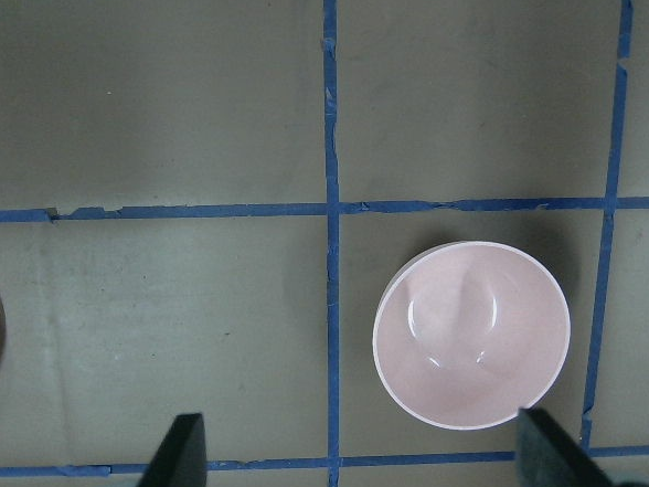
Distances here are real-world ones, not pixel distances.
Euclidean point [205, 17]–point [265, 108]: 8 centimeters
camera-to-point [234, 401] distance: 46 centimeters
distance camera to point [296, 191]: 42 centimeters
point [234, 401] to point [183, 196] straight line: 19 centimeters
point [391, 441] depth value: 48 centimeters
point [205, 17] camera range: 39 centimeters
depth to point [266, 172]: 41 centimeters
